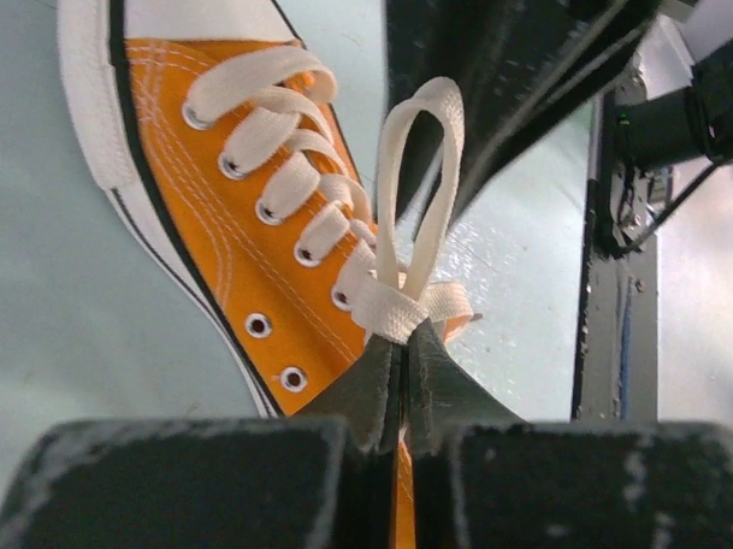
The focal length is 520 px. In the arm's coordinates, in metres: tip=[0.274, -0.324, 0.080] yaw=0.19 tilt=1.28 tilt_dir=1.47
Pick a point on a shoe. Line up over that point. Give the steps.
Shoe: at (200, 90)
Where the gripper would land: (358, 331)
Error right in the picture ≈ -0.057 m
Error up in the picture ≈ 0.062 m
Picture right, in the arm's axes = (cos(yaw), sin(yaw)) = (cos(0.19), sin(0.19)) = (0.982, 0.189)
Picture up, in the arm's axes = (-sin(yaw), cos(yaw)) = (-0.189, 0.982)
Move = error right · picture right + error up · picture up = -0.057 · (0.982, 0.189) + 0.062 · (-0.189, 0.982) = (-0.068, 0.050) m
Goal = tip + move = (0.274, -0.324) + (-0.068, 0.050) = (0.206, -0.274) m
Distance to move = √((-0.068)² + 0.050²) = 0.084 m
Lined up already (within 0.02 m)? 0.084 ≥ 0.02, so no
